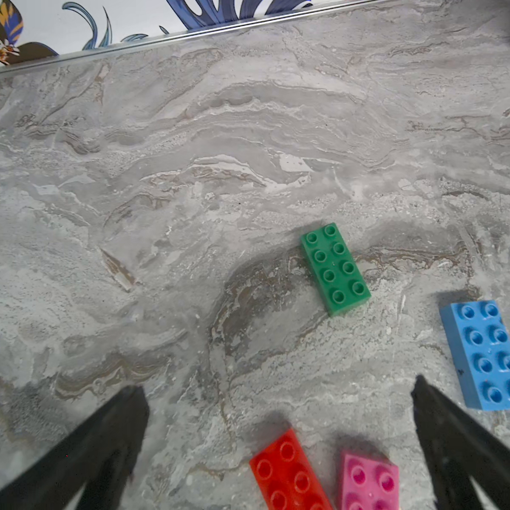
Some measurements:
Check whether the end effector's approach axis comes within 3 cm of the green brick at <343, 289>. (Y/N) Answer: N
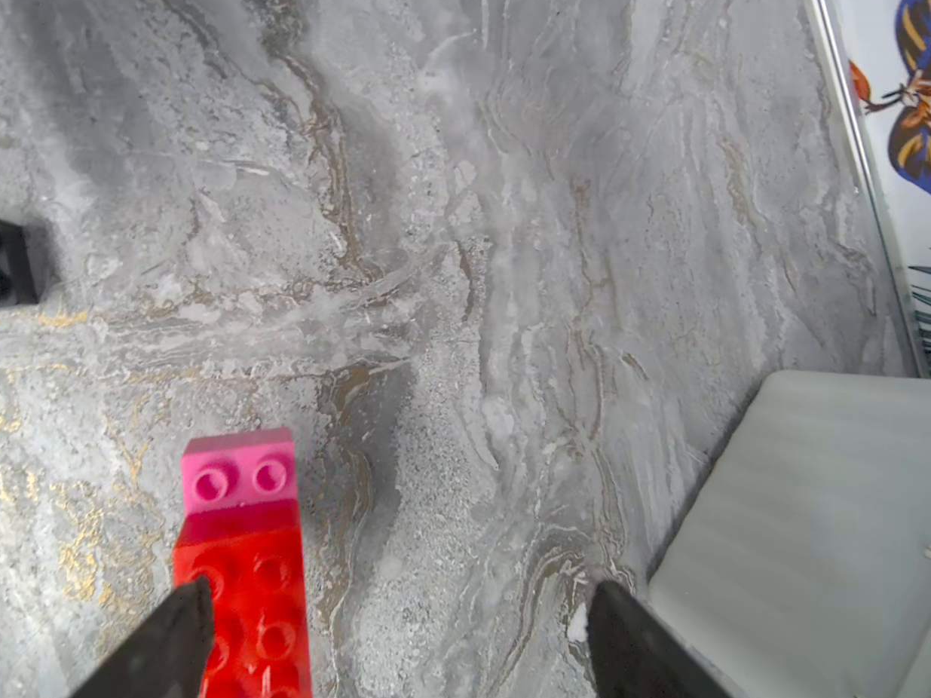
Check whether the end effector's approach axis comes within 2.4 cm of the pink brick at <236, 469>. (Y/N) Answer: N
